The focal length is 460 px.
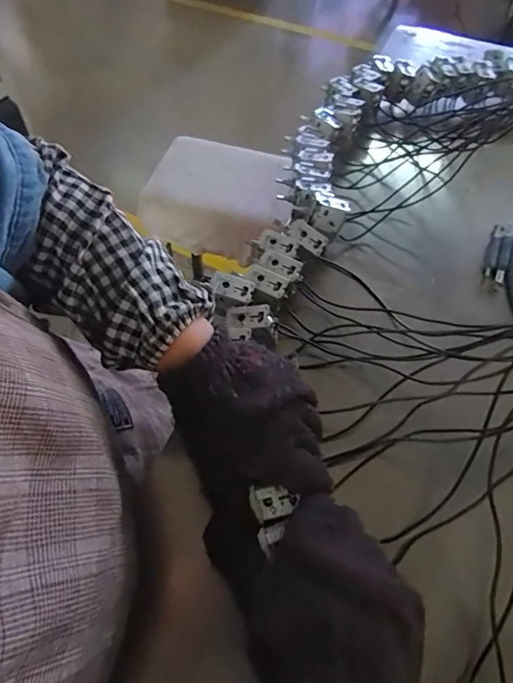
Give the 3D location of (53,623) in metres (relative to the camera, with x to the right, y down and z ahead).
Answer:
(-0.089, 0.120, 0.212)

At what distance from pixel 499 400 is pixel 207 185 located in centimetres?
75.3

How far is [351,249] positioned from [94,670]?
1.379 ft

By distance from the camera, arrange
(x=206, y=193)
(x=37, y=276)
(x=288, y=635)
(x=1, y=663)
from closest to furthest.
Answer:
(x=1, y=663) < (x=288, y=635) < (x=37, y=276) < (x=206, y=193)

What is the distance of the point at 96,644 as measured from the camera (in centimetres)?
24.6

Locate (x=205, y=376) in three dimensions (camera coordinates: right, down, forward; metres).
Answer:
(-0.034, 0.021, 0.311)

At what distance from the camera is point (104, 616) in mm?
251

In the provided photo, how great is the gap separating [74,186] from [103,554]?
23.4cm

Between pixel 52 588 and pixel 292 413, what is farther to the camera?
pixel 292 413

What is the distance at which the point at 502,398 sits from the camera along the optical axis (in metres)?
0.37

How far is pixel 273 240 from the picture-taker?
44.6cm

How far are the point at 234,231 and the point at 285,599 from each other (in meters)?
0.73

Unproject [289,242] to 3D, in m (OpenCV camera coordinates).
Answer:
(0.032, -0.101, 0.447)

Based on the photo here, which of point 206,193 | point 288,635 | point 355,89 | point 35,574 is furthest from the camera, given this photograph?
point 206,193

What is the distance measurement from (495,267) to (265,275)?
0.26 meters

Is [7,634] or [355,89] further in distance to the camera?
[355,89]

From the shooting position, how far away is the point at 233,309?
404 mm

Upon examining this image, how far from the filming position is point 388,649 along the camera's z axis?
259 mm

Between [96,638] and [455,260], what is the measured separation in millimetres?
463

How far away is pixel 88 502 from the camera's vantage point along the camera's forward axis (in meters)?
0.25

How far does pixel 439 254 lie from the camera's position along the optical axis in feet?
1.69

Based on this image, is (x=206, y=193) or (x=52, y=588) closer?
(x=52, y=588)

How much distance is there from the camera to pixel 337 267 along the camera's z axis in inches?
19.52
